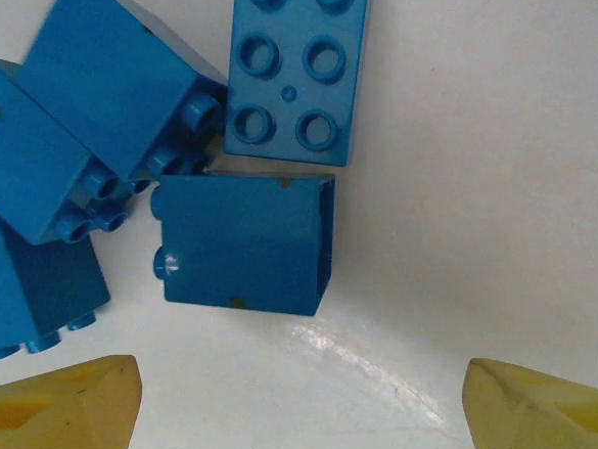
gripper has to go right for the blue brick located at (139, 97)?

no

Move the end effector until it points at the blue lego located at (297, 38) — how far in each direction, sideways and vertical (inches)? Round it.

left by 0 in; up by 3 in

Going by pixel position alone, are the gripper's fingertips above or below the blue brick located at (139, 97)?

below

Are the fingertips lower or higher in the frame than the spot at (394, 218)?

lower

